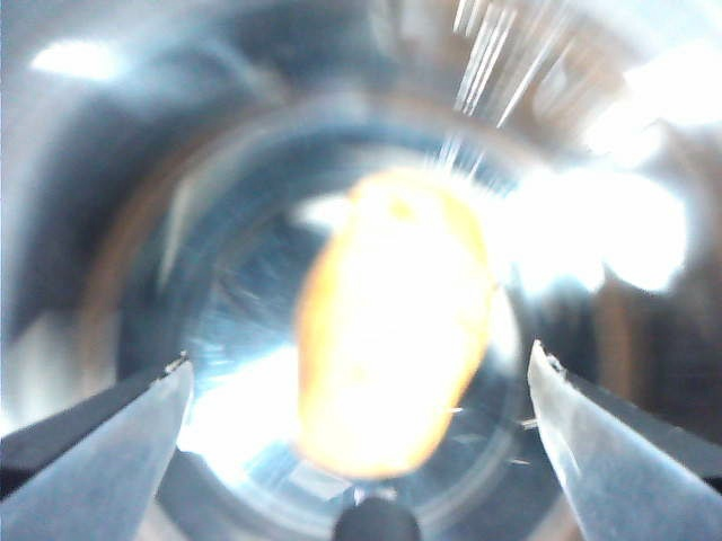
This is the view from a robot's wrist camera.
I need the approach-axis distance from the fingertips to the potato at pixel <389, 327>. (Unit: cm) 0.6 cm
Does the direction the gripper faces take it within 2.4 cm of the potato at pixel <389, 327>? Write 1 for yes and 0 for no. 1
